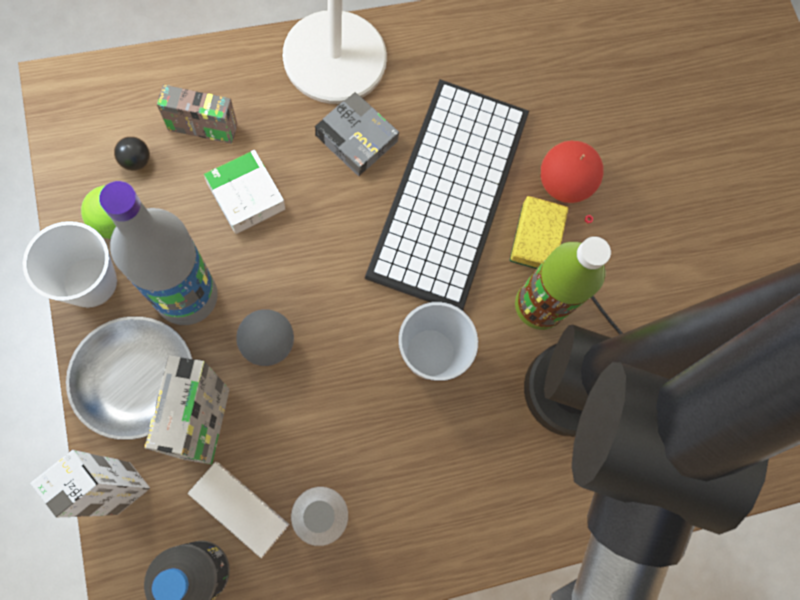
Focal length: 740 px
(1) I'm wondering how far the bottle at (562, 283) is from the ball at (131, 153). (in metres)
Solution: 0.542 metres
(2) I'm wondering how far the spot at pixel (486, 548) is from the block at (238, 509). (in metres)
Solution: 0.288 metres
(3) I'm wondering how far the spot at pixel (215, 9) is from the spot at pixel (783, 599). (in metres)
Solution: 1.800 metres
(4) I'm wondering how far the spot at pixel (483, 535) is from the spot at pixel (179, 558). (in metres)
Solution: 0.346 metres
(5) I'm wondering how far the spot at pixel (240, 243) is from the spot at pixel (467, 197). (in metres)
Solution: 0.296 metres
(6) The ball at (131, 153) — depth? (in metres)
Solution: 0.910 metres
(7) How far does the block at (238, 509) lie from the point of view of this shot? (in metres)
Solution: 0.821 metres
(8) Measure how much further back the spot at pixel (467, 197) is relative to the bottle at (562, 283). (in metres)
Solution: 0.170 metres
